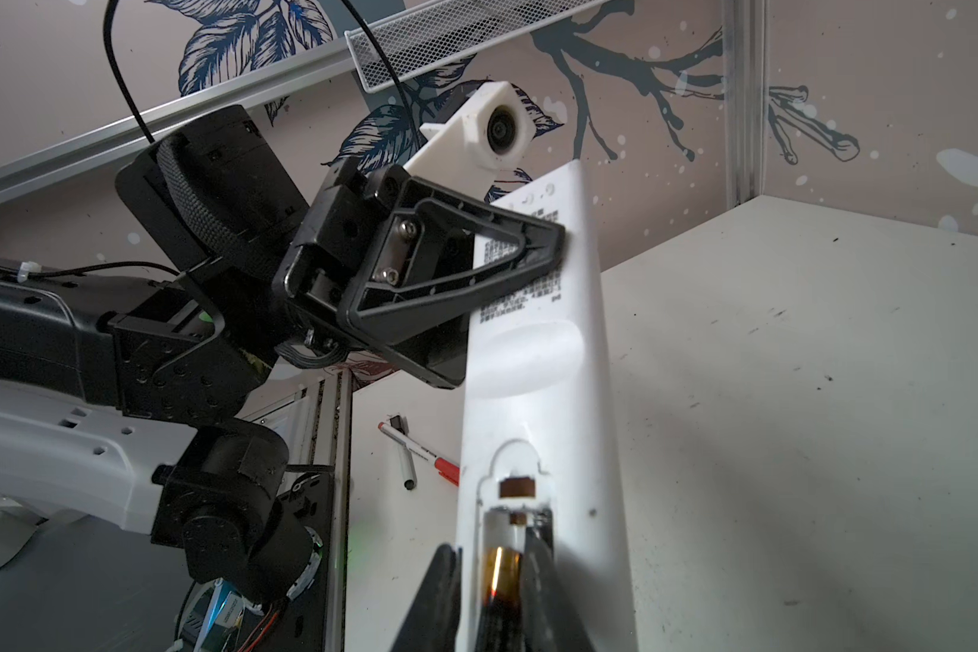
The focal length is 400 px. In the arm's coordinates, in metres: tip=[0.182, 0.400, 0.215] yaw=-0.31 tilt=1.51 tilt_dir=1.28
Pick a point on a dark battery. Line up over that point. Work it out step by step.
Dark battery: pixel (503, 577)
Going straight down, the gripper lands at: (496, 578)
Offset right in the image ≈ 0.002 m
Offset up in the image ≈ 0.000 m
Image right, in the arm's axes = (cos(yaw), sin(yaw)) = (cos(-0.31), sin(-0.31)) = (0.952, -0.305)
Image up, in the arm's axes = (-sin(yaw), cos(yaw)) = (0.305, 0.952)
Move = offset right × image right + offset up × image up = 0.002 × (0.952, -0.305) + 0.000 × (0.305, 0.952) = (0.002, -0.001) m
Goal = tip + move = (0.182, 0.400) + (0.002, -0.001) = (0.184, 0.399) m
Length of the move = √(0.002² + (-0.001)²) = 0.002 m
Lined up to begin with (within 0.02 m)? 0.002 < 0.02, so yes
